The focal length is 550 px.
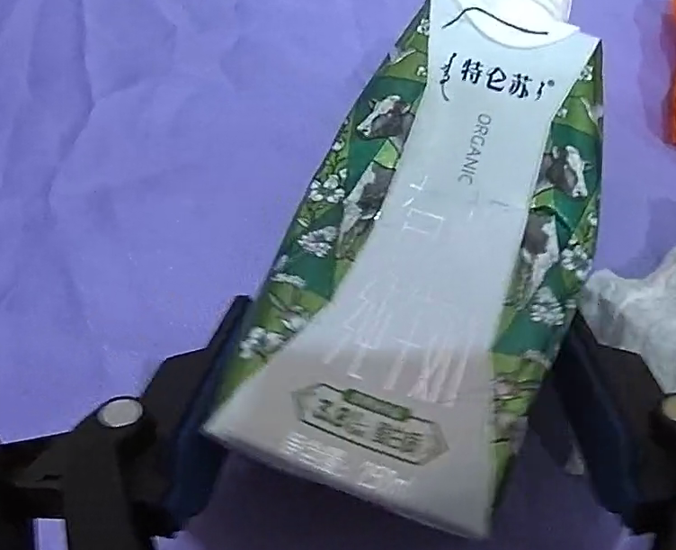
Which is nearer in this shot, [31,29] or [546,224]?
[546,224]

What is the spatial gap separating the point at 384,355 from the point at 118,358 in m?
0.080

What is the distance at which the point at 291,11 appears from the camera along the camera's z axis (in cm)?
18.3

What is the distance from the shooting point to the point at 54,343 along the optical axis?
13.6cm

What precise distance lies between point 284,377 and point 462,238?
39 millimetres

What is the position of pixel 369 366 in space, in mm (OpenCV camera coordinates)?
(5, 14, 86)

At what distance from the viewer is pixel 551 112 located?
10.6 cm

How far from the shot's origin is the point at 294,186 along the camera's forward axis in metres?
0.151

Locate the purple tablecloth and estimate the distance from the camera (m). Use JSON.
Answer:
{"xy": [83, 112], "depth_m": 0.171}

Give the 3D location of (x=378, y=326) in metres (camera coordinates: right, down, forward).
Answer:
(0.006, 0.008, 0.089)

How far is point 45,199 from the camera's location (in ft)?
0.514

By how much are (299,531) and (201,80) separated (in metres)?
0.138

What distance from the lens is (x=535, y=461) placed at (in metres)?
0.115

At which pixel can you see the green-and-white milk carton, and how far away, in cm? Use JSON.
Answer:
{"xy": [442, 238], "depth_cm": 9.5}

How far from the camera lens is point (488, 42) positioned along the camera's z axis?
11.3 cm

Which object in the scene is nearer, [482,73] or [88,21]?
[482,73]

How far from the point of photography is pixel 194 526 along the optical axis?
115mm

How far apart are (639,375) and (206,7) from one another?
189 mm

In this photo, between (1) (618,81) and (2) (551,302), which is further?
(1) (618,81)
